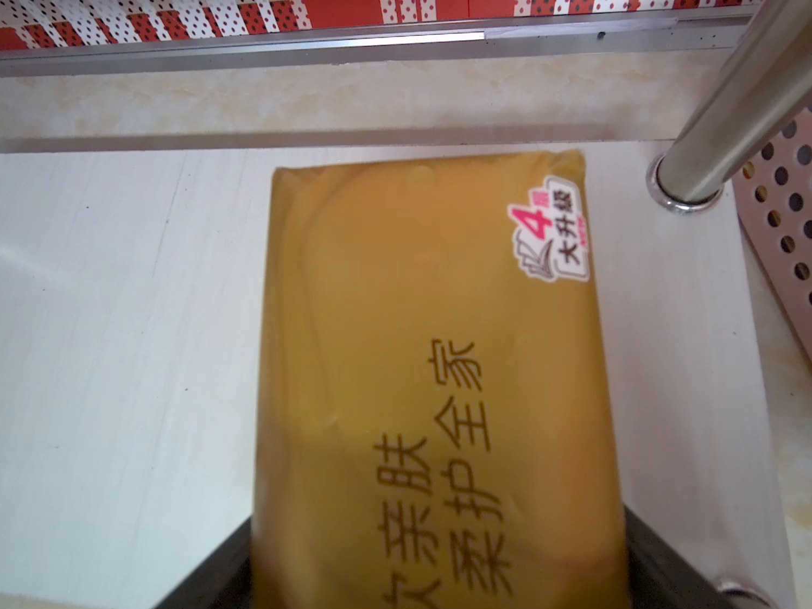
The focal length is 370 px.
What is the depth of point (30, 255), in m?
0.192
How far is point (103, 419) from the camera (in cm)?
16.4
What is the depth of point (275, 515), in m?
0.064
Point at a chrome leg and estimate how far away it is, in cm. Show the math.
Pixel: (744, 101)
Edge pixels: (735, 47), (798, 111)
Apparent size = √((798 − 735)² + (111 − 47)²) = 90 px
Physical size ≈ 2.6 cm
Depth = focal length × physical size / apparent size = 370 × 2.6 / 90 = 10.7 cm
